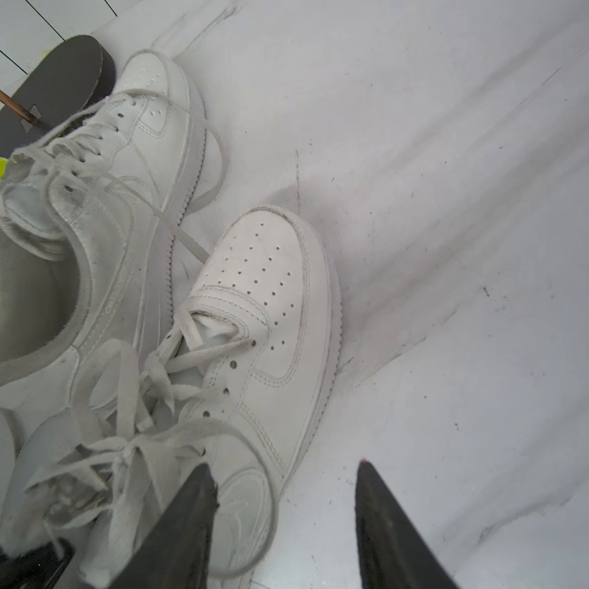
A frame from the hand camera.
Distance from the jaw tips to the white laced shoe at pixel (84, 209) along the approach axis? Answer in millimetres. 130 mm forward.
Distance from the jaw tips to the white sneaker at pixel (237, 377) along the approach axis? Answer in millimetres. 75 mm forward.
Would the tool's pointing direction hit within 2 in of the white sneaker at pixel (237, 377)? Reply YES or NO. YES
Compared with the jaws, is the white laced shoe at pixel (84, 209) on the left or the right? Left, judging by the image.
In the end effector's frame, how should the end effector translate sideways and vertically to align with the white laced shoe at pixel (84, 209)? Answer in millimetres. The gripper should go 118 mm left and 43 mm up.
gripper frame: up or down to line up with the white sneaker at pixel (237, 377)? For pointing at the white sneaker at pixel (237, 377), the required vertical shift in the gripper frame is down.
